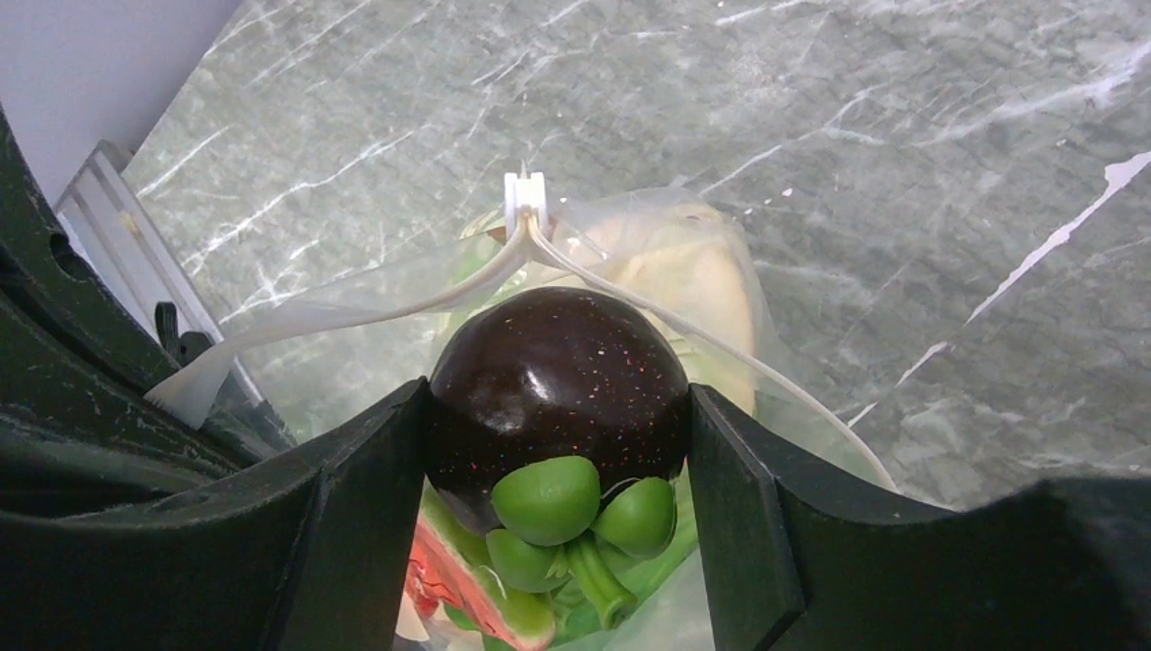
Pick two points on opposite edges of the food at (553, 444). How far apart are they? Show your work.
Real size ≈ 6.8 cm
Opposite edges: (531, 594), (577, 290)
Apparent size = sqrt((577 - 531)^2 + (594 - 290)^2) = 307 px
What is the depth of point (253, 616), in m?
0.062
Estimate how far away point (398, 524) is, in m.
0.108
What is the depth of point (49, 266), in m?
0.099
